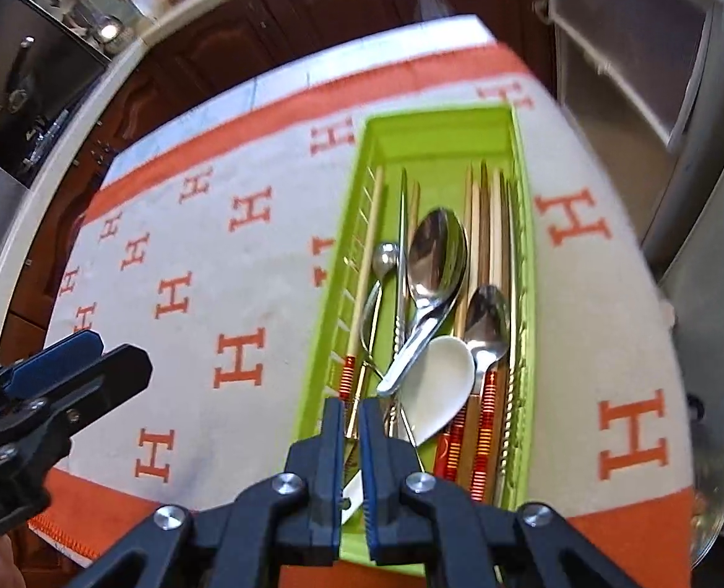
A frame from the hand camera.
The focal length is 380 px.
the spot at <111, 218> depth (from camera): 466 millimeters.
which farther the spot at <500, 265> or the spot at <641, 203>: The spot at <641, 203>.
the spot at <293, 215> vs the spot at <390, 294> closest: The spot at <390, 294>.
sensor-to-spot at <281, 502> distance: 71 millimeters.
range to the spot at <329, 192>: 321 millimeters.
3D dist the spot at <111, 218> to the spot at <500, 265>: 525 millimeters.
